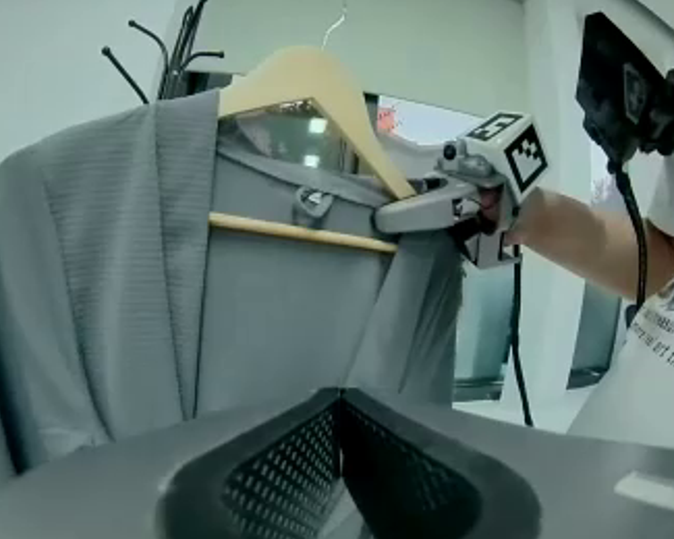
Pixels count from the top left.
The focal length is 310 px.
1. How far back from the lens is the surface at (569,135)? I need it in cm. Tell me briefly.
Estimated at 106.3 centimetres.
2. Now find how far the garment located at (113,295) is from the surface at (440,239). I need it in cm. Tell me briefly.
Close to 30.7 centimetres.
3. Check which of the surface at (320,216) and the surface at (386,125) is farther from the camera. Tell me briefly.
I'd go with the surface at (386,125).
